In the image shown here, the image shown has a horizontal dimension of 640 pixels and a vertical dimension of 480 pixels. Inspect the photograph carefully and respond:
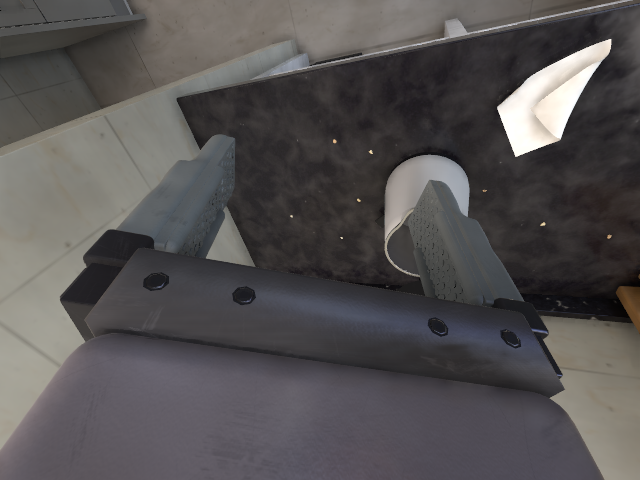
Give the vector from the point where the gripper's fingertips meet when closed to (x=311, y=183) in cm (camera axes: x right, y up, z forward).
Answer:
(-2.4, 10.1, 52.5)

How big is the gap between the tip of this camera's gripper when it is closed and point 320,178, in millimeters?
521

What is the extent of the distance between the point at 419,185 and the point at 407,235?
0.139 meters

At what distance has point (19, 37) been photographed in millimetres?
937

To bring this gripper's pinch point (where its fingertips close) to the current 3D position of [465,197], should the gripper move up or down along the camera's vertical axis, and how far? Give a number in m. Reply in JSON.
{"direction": "up", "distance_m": 0.043}

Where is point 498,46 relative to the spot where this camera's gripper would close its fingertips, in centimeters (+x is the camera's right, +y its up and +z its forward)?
(25.7, 25.5, 28.2)

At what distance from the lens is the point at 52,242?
43.1 centimetres

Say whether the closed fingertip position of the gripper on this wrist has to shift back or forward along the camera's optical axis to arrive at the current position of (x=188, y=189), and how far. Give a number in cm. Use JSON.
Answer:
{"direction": "back", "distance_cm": 5.1}

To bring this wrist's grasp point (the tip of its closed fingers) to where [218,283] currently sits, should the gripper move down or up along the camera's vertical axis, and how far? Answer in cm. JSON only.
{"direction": "down", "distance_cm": 3.8}

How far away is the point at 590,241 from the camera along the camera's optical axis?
579mm

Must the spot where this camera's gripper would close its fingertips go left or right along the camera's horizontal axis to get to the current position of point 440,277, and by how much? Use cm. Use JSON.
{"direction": "right", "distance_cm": 4.4}

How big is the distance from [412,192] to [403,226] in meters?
0.150

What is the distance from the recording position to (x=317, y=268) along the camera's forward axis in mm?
856

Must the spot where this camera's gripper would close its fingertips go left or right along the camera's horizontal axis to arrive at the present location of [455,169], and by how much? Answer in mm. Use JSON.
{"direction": "right", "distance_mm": 235}

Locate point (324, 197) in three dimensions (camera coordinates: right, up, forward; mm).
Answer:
(11, 99, 690)

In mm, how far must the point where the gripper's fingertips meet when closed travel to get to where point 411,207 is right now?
329

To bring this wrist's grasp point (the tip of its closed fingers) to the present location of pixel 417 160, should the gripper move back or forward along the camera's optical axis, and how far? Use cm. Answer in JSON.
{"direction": "forward", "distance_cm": 38.9}

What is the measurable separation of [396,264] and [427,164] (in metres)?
0.186

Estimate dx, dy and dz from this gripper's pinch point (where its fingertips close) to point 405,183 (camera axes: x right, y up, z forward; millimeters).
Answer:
(143, 69, 358)

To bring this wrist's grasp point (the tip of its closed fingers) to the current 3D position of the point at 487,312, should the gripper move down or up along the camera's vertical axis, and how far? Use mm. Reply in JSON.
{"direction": "down", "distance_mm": 47}
